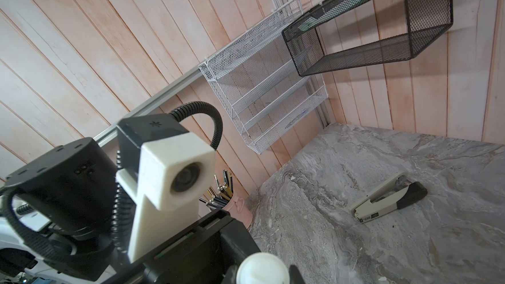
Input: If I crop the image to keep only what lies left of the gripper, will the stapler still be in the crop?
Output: No.
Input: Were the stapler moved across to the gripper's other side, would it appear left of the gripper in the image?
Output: Yes.
